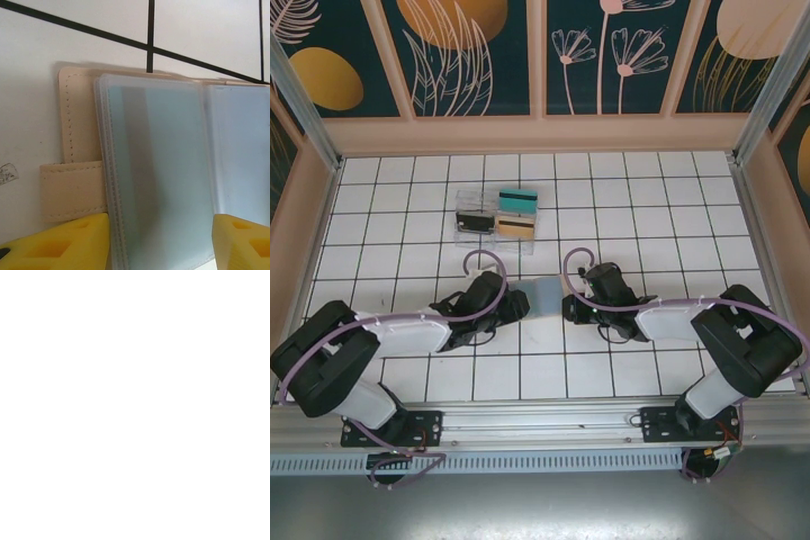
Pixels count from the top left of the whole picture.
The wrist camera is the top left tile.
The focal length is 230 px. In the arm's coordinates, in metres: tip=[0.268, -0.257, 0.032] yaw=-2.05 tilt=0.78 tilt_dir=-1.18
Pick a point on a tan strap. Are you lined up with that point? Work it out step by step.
Tan strap: at (72, 188)
Spot straight below the gripper: (143, 217)
Error right in the picture ≈ -0.031 m
Error up in the picture ≈ 0.013 m
Picture right, in the arm's axes = (cos(yaw), sin(yaw)) = (cos(-2.05), sin(-2.05)) = (-0.461, -0.887)
Picture up, in the arm's axes = (-sin(yaw), cos(yaw)) = (0.887, -0.461)
Move = error right × picture right + error up × picture up = -0.031 × (-0.461, -0.887) + 0.013 × (0.887, -0.461) = (0.026, 0.022) m
Target = tip + move = (0.268, -0.257) + (0.026, 0.022) = (0.294, -0.235) m
Length of the move = √(0.026² + 0.022²) = 0.034 m
Lined up (within 0.02 m)? 0.034 ≥ 0.02, so no
